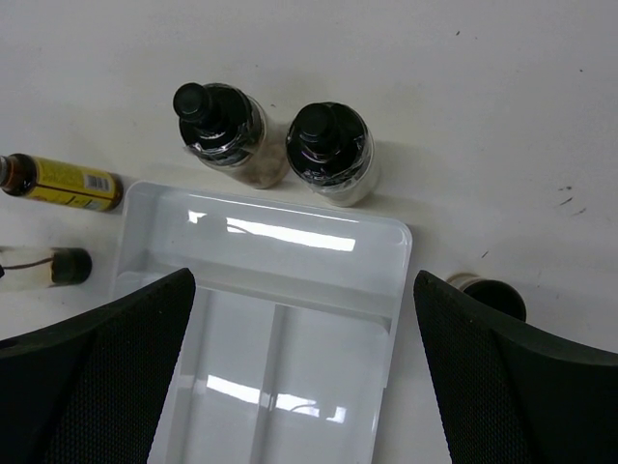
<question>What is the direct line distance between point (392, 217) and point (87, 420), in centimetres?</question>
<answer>Roughly 29.9 cm</answer>
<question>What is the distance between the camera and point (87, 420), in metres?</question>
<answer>Roughly 0.082 m</answer>
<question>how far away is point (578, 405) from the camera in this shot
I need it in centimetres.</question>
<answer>Roughly 5.5 cm</answer>
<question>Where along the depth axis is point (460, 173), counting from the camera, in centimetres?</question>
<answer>Roughly 34.0 cm</answer>
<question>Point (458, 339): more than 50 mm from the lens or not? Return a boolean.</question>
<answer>True</answer>
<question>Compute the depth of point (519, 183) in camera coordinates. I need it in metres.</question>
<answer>Roughly 0.329 m</answer>
